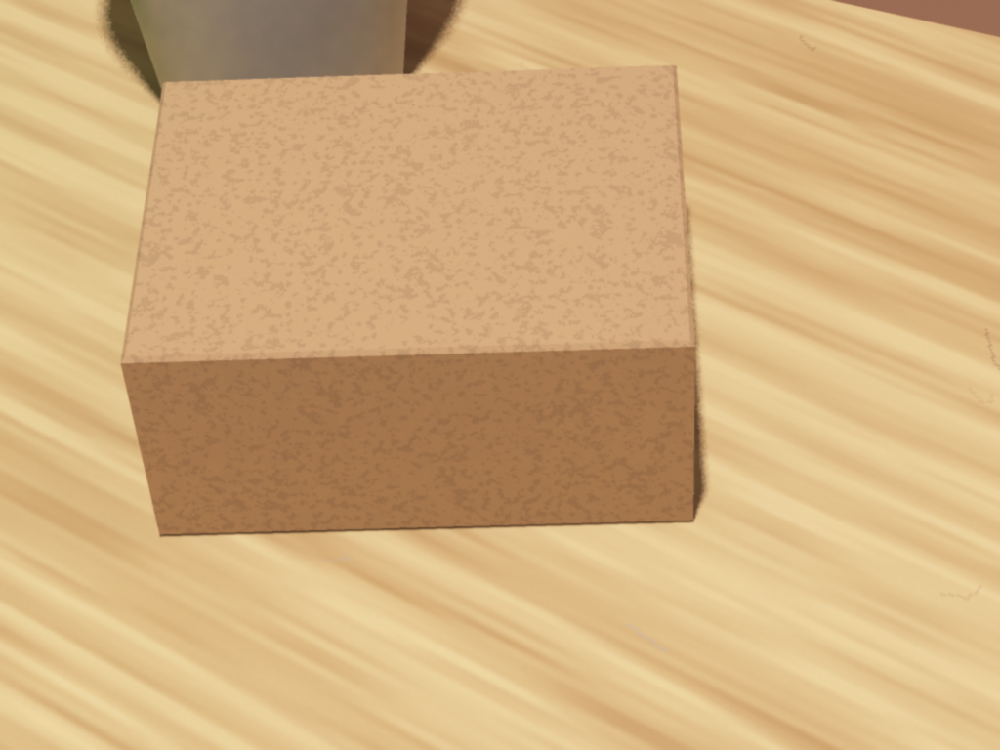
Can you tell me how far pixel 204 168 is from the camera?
0.458 metres

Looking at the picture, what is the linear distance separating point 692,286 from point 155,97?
12.9 centimetres

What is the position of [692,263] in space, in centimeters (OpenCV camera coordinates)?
(3.8, -2.2, 50.2)

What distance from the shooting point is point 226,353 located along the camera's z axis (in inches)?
16.75

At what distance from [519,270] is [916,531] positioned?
0.283 feet

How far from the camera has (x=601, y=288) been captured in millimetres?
432

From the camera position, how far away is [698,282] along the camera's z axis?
1.634 ft

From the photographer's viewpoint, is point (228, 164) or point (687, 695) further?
point (228, 164)

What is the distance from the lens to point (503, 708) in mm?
429

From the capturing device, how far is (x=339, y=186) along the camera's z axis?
453 mm

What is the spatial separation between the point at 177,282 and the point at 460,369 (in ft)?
0.173

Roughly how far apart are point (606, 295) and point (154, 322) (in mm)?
77

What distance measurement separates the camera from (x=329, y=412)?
435 mm

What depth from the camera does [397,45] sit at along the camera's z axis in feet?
1.740

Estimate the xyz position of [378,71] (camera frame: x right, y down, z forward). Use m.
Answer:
(-0.025, -0.063, 0.526)

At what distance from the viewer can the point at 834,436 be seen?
468 mm

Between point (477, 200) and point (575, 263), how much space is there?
0.079 ft

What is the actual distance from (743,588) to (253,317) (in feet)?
0.322

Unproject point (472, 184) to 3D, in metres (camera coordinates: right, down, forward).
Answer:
(-0.005, -0.034, 0.452)
